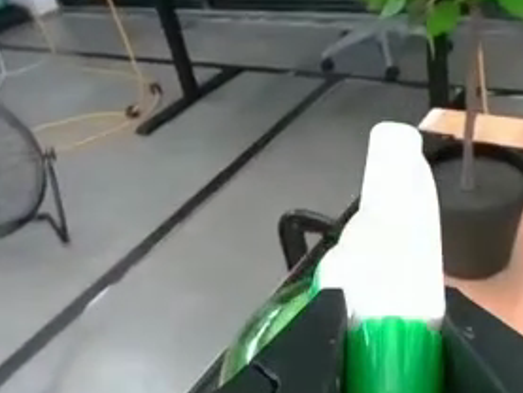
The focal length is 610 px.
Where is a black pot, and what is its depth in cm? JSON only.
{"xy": [482, 210], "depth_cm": 53.9}
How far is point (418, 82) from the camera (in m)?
2.864
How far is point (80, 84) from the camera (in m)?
3.478
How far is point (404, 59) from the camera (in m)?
3.052
